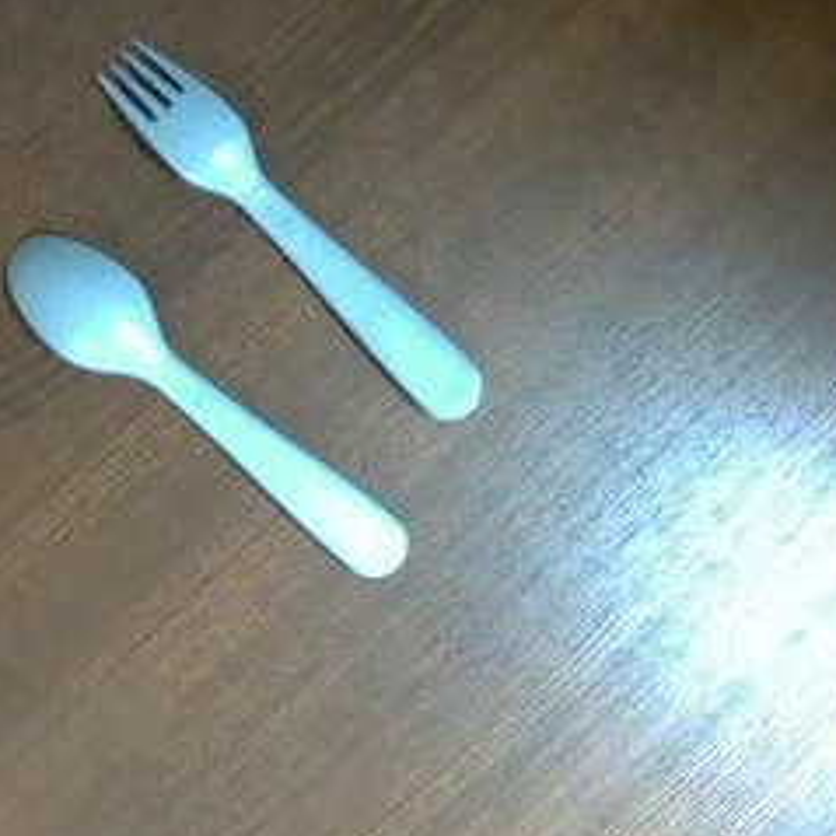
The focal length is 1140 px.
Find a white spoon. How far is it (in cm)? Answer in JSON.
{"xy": [78, 295], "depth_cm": 35.2}
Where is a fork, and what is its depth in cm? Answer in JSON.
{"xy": [173, 106], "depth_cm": 35.2}
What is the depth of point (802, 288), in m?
0.390
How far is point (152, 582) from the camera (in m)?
0.373
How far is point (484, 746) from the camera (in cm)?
39.2
